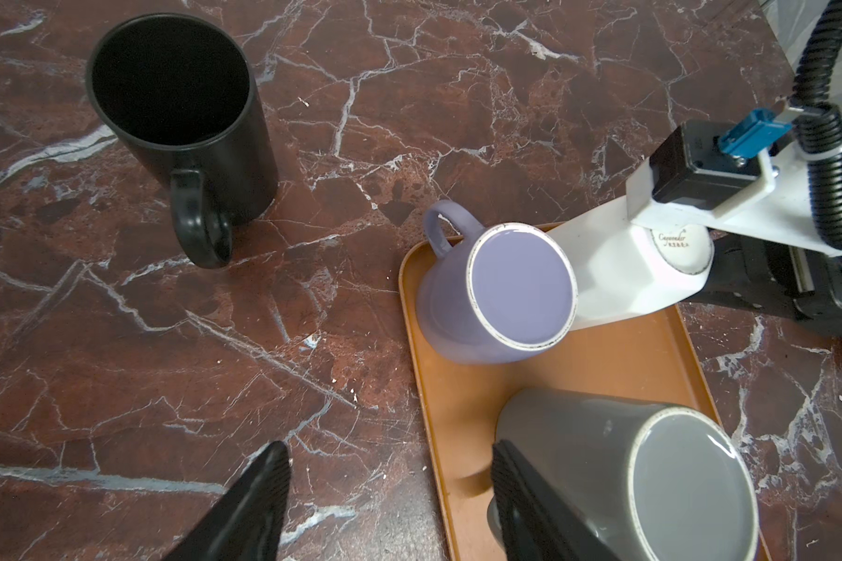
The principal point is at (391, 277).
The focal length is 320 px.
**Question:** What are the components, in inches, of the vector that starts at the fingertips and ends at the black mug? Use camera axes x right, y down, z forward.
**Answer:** (-5.6, -6.7, 4.3)

